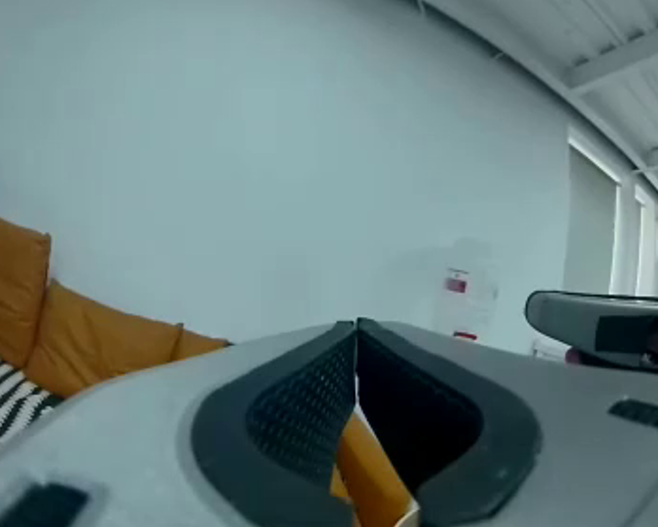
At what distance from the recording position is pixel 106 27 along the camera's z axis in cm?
85.8

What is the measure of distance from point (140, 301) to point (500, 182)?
1988mm

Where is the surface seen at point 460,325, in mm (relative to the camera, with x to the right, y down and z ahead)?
(589, 305, 1272)

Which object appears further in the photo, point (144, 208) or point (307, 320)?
point (307, 320)

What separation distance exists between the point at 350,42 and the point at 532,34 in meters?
1.435

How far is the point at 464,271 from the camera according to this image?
126.5 cm

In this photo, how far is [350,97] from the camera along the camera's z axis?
123.3 cm

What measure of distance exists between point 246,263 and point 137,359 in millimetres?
546

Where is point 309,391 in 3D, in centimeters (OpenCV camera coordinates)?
(-0.6, 4.1, 9.1)

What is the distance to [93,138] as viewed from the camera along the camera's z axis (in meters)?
0.950

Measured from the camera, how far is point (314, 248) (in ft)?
4.170

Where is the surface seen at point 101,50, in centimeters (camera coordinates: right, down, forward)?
(-109.1, -89.6, 87.7)

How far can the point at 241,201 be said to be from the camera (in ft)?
3.807

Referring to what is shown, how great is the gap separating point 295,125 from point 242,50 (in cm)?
46.2

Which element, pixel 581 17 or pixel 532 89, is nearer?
pixel 581 17

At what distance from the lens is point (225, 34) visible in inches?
40.35

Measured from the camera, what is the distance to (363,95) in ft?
4.101

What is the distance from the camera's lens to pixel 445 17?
4.399ft

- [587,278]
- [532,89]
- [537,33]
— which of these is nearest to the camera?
[537,33]

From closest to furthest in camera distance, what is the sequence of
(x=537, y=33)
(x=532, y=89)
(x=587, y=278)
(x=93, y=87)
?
(x=93, y=87)
(x=537, y=33)
(x=532, y=89)
(x=587, y=278)

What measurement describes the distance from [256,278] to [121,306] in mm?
575

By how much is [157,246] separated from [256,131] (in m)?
0.641
